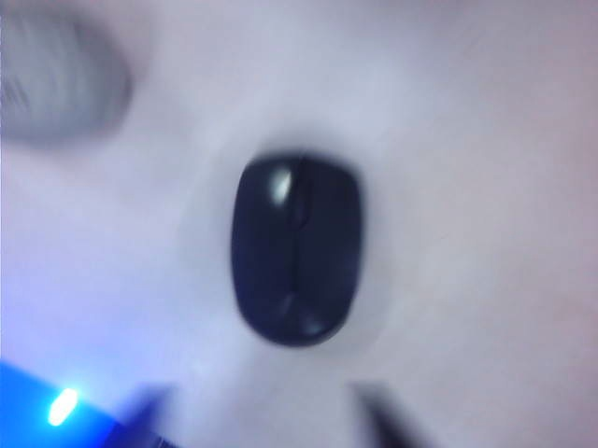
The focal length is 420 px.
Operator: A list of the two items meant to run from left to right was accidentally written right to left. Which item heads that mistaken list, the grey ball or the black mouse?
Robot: the black mouse
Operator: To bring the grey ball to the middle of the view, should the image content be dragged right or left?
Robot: right
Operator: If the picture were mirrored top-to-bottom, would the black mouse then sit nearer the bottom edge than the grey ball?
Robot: no
